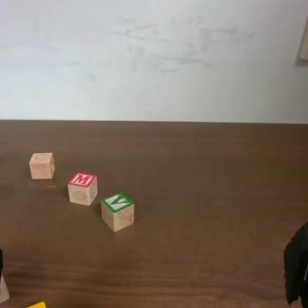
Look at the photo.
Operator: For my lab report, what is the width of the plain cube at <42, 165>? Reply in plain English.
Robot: My estimate is 1.4 inches.
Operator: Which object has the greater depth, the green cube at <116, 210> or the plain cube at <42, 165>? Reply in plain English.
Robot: The plain cube is the farther one.
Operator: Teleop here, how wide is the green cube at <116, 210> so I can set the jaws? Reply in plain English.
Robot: 1.7 inches wide.
